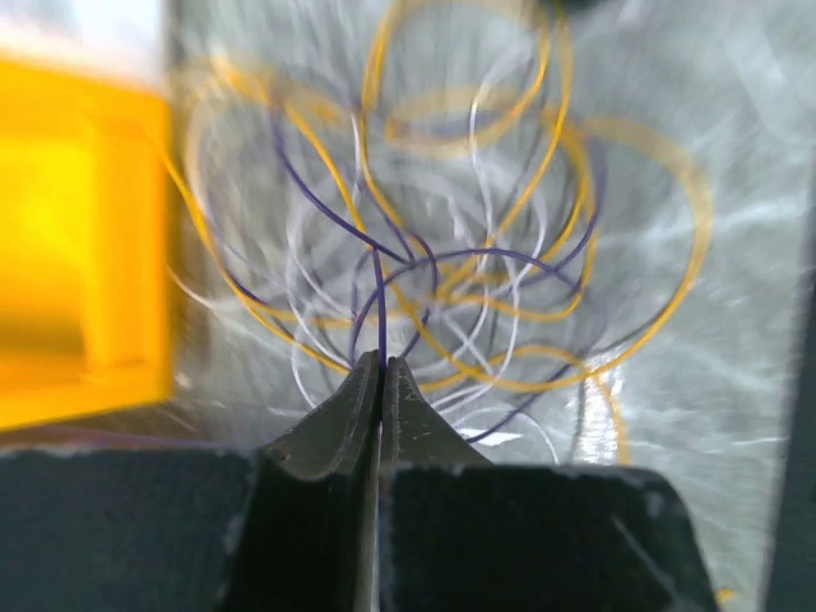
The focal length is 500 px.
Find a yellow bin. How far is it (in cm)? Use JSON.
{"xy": [55, 140], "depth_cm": 22.4}
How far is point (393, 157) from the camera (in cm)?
20.7
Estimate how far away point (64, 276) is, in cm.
23.0
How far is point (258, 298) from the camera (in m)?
0.22
